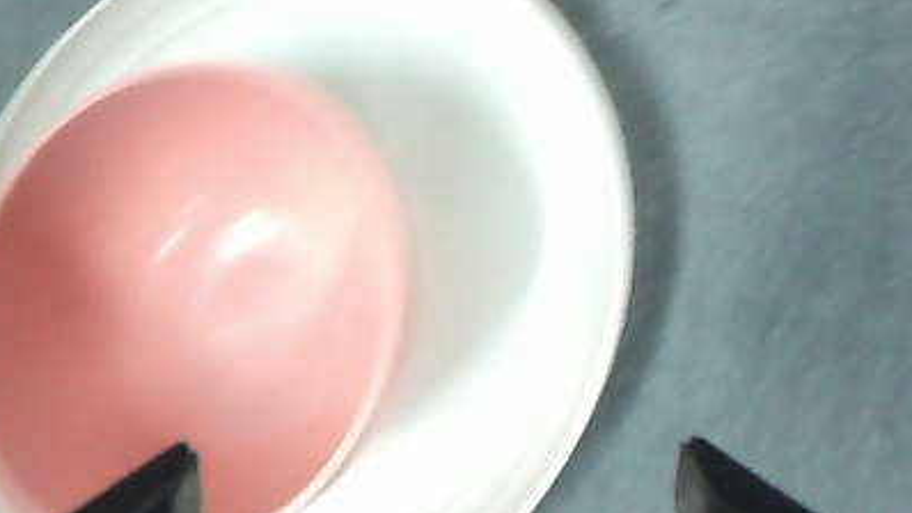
hand lined up w/ the plate @ (519,188) to within 2 centimeters? Reply YES or NO.
NO

What's the fingertip-to-target distance if the target is the bowl @ (177,303) in cm? A rough figure will do. Tell me briefly.
Close to 20 centimeters.

How far forward is the plate @ (519,188), measured from the fingertips along where the gripper points in cm? A rough figure will do. Tell me briefly.
17 centimeters along the approach axis.

